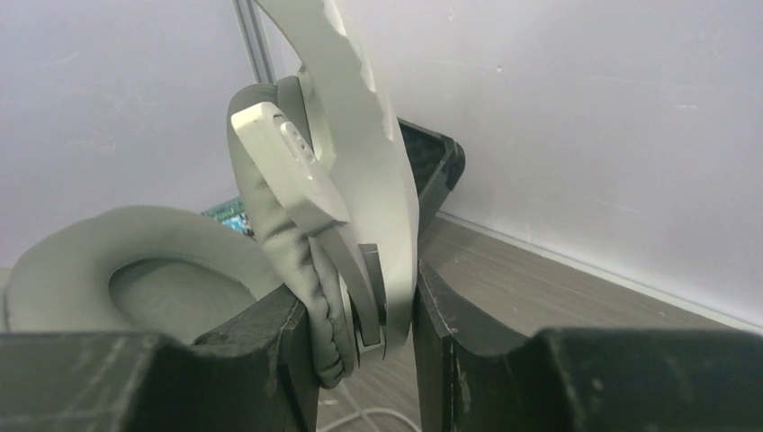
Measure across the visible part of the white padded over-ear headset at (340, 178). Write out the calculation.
Real size ≈ 4.2 cm
Endpoints: (245, 207), (406, 159)
Size in pixels = √((406 - 245)² + (207 - 159)²) = 168 px
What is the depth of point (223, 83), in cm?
72.8
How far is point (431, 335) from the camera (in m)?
0.088
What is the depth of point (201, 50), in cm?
67.7
